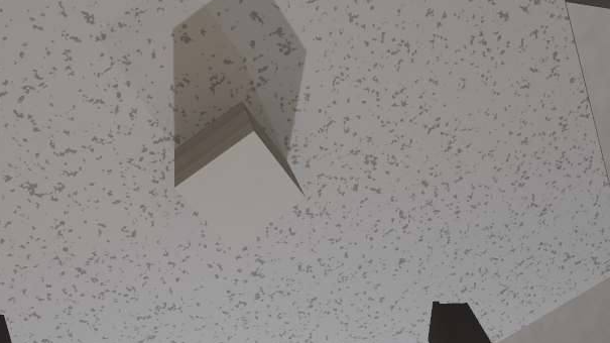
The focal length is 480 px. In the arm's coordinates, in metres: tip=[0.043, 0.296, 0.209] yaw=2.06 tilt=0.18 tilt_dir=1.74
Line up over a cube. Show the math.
Cube: at (235, 176)
Going straight down, the gripper lands at: (196, 112)
Error right in the picture ~ 0.013 m
Error up in the picture ~ -0.017 m
Picture right, in the arm's axes = (cos(yaw), sin(yaw)) = (cos(2.06), sin(2.06)) = (-0.470, 0.883)
Picture up, in the arm's axes = (-sin(yaw), cos(yaw)) = (-0.883, -0.470)
Move = error right * picture right + error up * picture up = 0.013 * (-0.470, 0.883) + (-0.017) * (-0.883, -0.470) = (0.009, 0.019) m
Target = tip + move = (0.043, 0.296) + (0.009, 0.019) = (0.052, 0.315) m
Distance to move = sqrt(0.009**2 + 0.019**2) = 0.021 m
Lined up before the move (within 0.02 m)? 0.021 >= 0.02, so no
